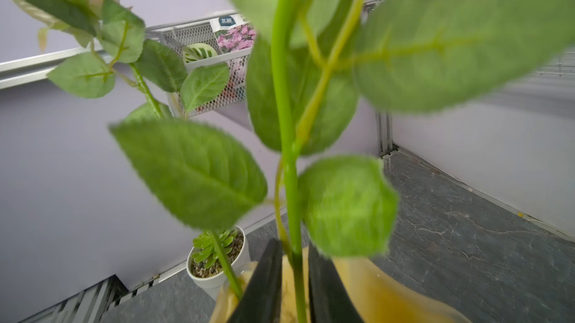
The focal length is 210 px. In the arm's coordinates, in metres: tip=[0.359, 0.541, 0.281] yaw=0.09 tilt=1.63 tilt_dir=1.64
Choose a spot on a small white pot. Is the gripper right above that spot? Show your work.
Small white pot: at (210, 284)
Going straight down, the gripper lands at: (294, 252)
Error right in the image ~ -0.159 m
Error up in the image ~ 0.127 m (as if seen from straight overhead; perspective puts the point's pixel below the landing spot)
Image right, in the arm's axes = (cos(yaw), sin(yaw)) = (cos(0.09), sin(0.09)) = (0.996, 0.090)
Image up, in the arm's axes = (-sin(yaw), cos(yaw)) = (-0.090, 0.996)
Move = error right * image right + error up * image up = -0.159 * (0.996, 0.090) + 0.127 * (-0.090, 0.996) = (-0.170, 0.112) m
Goal = tip + move = (0.359, 0.541) + (-0.170, 0.112) = (0.189, 0.653) m
Distance to move = sqrt((-0.170)**2 + 0.112**2) = 0.204 m
Lined up (within 0.02 m)? 0.204 >= 0.02, so no
